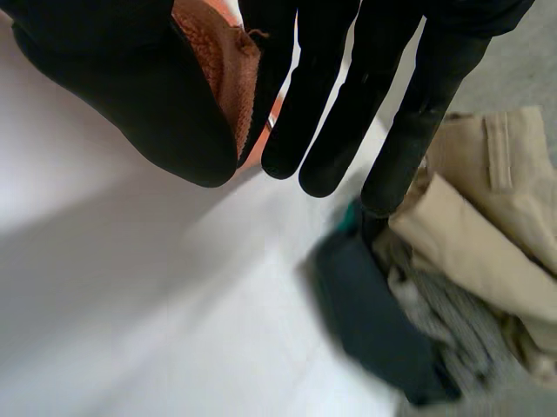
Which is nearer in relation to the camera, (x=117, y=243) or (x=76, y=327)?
(x=76, y=327)

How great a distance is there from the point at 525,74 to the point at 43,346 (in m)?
0.72

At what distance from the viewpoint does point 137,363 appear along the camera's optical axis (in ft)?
0.68

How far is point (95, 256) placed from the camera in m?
0.21

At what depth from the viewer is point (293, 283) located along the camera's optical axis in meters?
0.33

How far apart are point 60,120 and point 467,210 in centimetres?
30.9

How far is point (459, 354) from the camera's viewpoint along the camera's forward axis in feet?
0.97

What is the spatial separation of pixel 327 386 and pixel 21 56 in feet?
1.16

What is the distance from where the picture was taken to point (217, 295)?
26.6cm

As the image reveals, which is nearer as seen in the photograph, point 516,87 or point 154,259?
point 154,259

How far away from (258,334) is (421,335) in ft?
0.47

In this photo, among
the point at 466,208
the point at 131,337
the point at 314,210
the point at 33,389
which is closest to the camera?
the point at 33,389

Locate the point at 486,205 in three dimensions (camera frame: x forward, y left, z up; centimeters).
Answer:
(27.5, -17.0, 0.0)

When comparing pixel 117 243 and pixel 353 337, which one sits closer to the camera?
pixel 117 243

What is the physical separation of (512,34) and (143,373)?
2.282ft

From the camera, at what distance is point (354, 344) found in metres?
0.31

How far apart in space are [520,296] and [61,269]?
313 mm

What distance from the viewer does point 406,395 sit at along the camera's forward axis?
0.32 meters

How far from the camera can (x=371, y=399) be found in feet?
1.13

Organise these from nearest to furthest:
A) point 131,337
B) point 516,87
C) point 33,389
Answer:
point 33,389 < point 131,337 < point 516,87

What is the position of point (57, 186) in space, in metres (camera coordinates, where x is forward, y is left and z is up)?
(0.213, 0.137, 0.012)

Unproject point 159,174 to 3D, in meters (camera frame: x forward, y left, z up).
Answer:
(0.271, 0.092, 0.025)

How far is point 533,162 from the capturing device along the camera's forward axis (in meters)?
0.25
